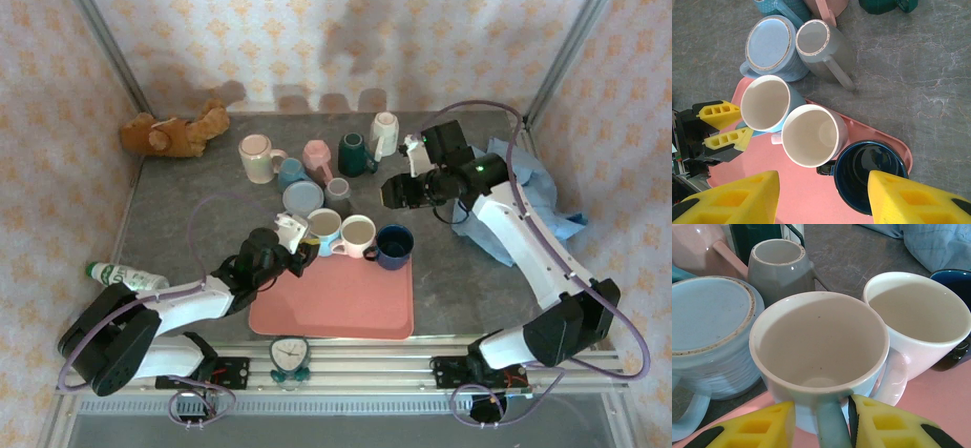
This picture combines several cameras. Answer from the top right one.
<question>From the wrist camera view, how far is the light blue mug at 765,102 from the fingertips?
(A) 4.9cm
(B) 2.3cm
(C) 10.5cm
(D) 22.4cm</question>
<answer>D</answer>
